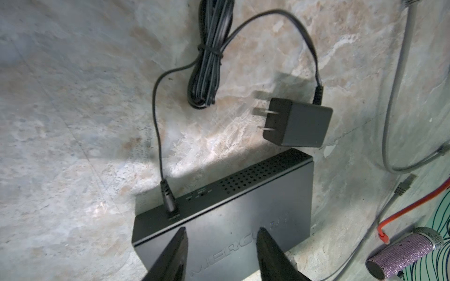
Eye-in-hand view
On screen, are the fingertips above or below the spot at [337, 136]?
below
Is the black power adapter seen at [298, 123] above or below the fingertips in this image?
above
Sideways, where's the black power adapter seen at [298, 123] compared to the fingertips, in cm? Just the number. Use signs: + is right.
+6.2
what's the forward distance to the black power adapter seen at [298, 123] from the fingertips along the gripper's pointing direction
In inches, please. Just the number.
2.2
